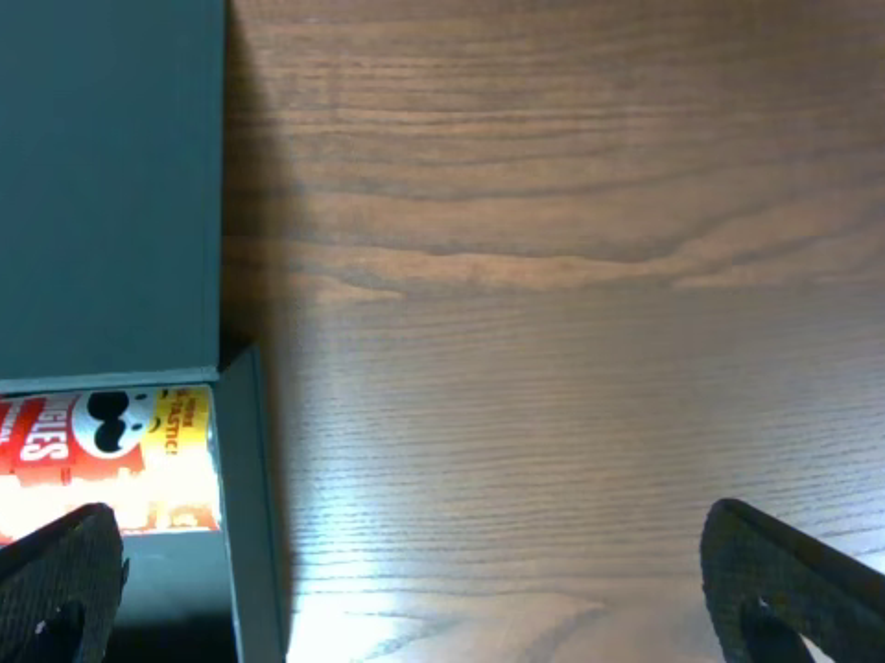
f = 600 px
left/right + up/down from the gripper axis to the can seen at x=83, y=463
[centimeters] Left 12.3 centimetres and down 7.0 centimetres
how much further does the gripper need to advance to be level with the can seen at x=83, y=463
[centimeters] Around 11.3 centimetres
